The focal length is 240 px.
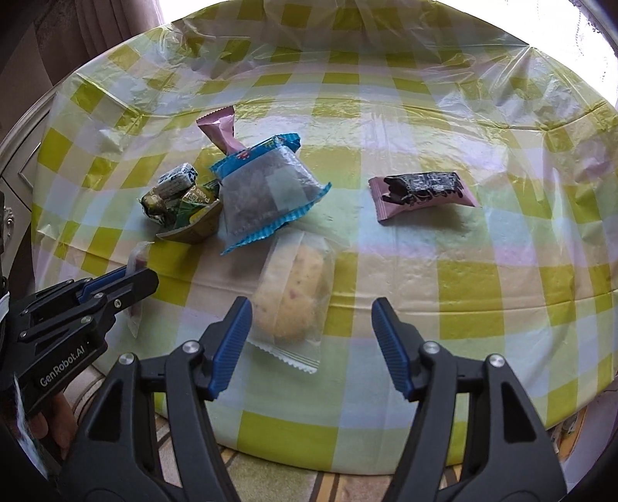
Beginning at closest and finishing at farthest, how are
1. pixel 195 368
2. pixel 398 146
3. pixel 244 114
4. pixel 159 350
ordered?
pixel 195 368 < pixel 159 350 < pixel 398 146 < pixel 244 114

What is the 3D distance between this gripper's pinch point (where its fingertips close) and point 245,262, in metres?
0.06

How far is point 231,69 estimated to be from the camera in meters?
0.35

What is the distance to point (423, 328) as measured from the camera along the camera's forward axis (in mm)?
126

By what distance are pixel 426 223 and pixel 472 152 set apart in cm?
12.9

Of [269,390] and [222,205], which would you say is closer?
[269,390]

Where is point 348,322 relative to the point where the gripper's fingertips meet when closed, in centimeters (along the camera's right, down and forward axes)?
(2.0, 1.1, 0.4)

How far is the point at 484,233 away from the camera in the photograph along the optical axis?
0.508 feet

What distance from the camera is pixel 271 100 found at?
0.28 metres

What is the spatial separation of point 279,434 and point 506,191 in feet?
0.91

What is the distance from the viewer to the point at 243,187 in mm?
149

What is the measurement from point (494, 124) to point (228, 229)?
357mm

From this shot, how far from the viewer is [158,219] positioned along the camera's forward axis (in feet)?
0.54

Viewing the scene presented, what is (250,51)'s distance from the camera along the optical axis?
35.0cm

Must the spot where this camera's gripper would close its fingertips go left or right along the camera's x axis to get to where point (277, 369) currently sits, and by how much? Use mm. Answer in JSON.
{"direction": "left", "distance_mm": 21}

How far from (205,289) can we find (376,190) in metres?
0.14

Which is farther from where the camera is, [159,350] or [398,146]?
[398,146]

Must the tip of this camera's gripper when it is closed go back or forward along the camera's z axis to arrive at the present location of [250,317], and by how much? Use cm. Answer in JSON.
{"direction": "back", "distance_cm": 2.0}

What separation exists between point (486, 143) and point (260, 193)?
0.882ft

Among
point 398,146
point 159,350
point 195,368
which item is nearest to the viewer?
point 195,368

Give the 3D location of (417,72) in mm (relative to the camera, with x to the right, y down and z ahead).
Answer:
(188, -301, 315)

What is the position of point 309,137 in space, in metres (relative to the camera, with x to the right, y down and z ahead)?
(-0.002, -0.104, 0.222)

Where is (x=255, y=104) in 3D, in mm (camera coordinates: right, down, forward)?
(-75, -183, 274)

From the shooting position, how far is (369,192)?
0.591ft

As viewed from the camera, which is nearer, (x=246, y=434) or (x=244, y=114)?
(x=246, y=434)

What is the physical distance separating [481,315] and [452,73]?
0.41 metres

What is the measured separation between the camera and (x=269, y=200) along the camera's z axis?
148 millimetres
